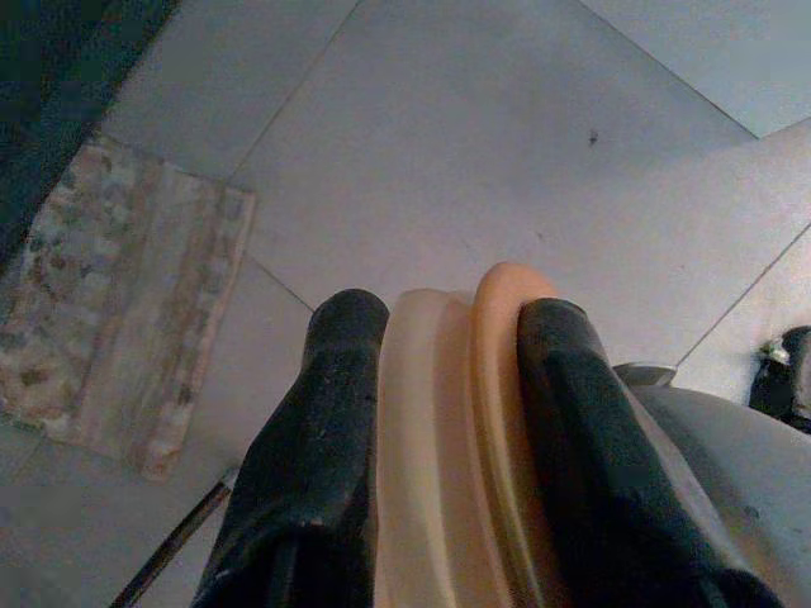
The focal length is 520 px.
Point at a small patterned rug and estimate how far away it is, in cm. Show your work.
Pixel: (136, 243)
Endpoints: (72, 442), (163, 161)
Apparent size = sqrt((163 - 72)^2 + (442 - 161)^2) = 295 px
True size: about 42.2 cm
Depth = focal length * true size / apparent size = 520 * 42.2 / 295 = 74.4 cm
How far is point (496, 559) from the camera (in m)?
0.064
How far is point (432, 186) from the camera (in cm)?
64.6
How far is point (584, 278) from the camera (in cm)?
62.5
